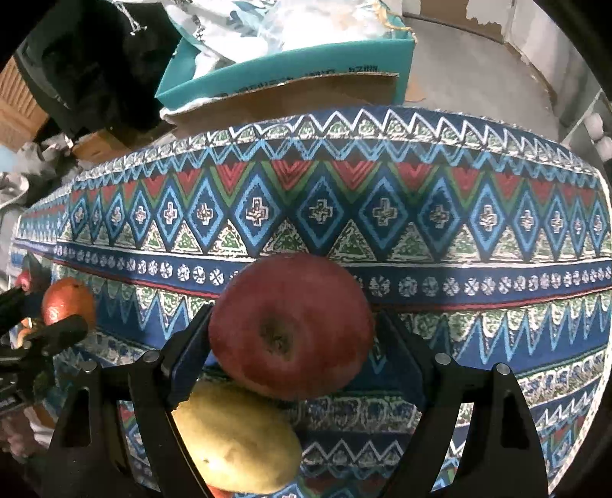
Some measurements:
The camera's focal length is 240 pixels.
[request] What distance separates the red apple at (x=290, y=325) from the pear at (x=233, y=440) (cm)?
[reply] 6.3 cm
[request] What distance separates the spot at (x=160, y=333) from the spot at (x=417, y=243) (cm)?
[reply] 18.2 cm
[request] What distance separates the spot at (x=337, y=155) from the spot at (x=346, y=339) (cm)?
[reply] 9.7 cm
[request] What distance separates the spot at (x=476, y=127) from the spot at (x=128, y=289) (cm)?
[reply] 28.2 cm
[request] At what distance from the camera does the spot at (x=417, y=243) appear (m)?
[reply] 0.120 m
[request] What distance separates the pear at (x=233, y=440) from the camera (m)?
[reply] 0.074 m
